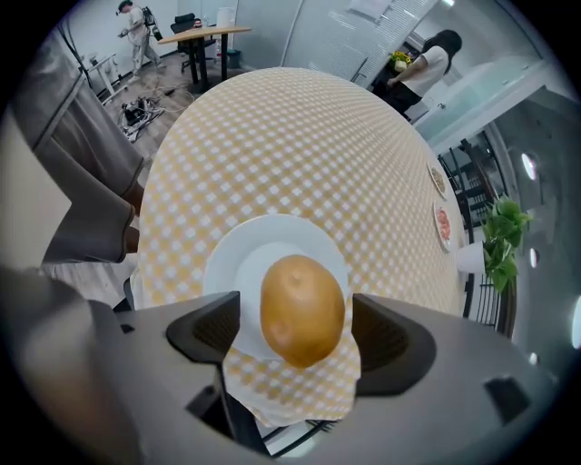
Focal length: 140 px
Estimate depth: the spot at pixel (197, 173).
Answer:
5.5 inches
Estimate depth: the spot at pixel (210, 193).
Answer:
5.5 inches
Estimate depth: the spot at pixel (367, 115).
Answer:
10.6 inches
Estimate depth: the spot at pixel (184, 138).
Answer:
5.7 inches
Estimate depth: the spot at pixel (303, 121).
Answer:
7.9 inches
